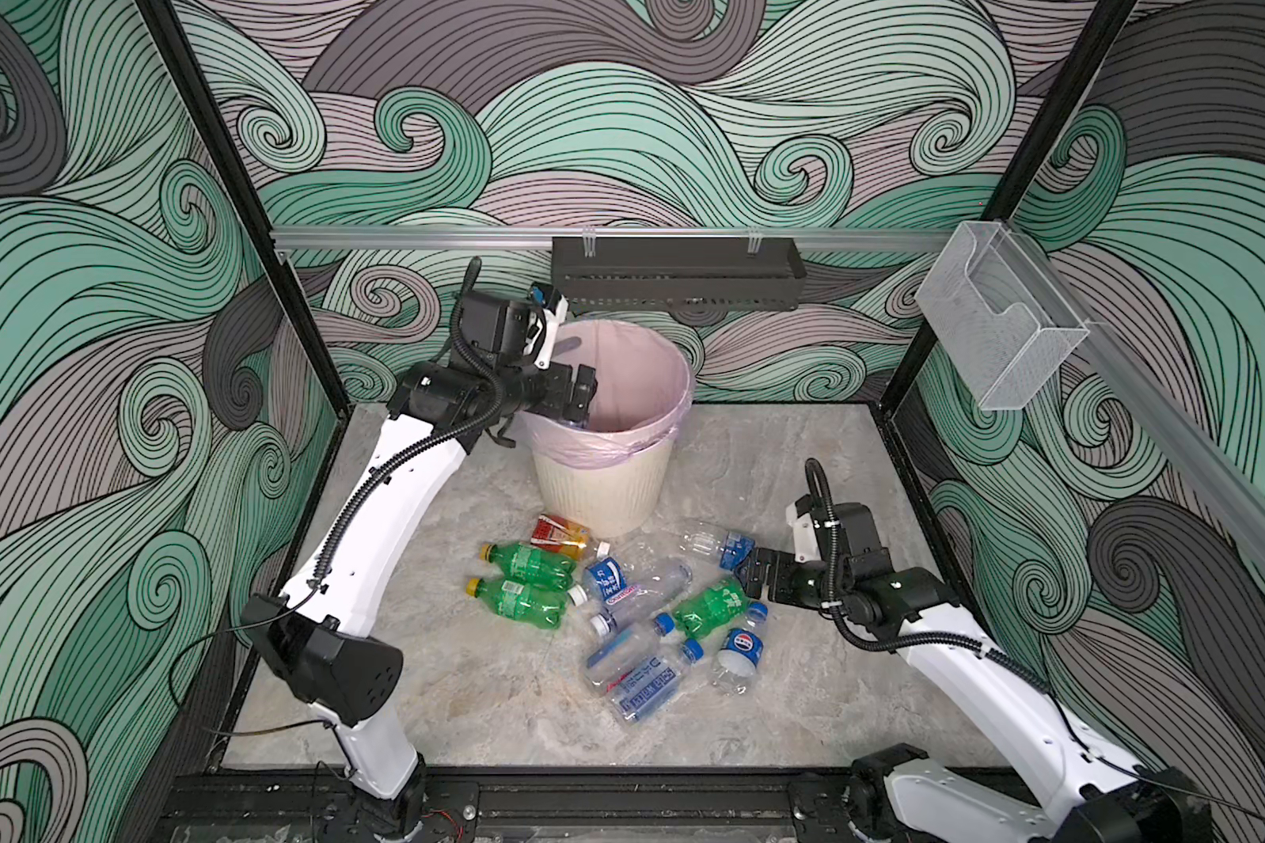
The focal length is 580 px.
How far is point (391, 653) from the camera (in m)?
0.49
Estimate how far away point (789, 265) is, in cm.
96.1
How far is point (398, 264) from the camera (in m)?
1.03
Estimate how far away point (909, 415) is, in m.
1.21
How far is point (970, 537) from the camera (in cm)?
102.7
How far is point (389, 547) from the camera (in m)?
0.47
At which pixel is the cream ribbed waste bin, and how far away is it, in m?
(627, 500), 0.937 m
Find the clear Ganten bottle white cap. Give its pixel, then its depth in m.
(637, 582), 0.921 m
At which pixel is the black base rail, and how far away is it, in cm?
(469, 810), 74.4 cm
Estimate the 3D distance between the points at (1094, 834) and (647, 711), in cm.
49.6
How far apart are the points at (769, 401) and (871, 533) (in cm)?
66.5
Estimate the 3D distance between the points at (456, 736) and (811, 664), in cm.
53.7
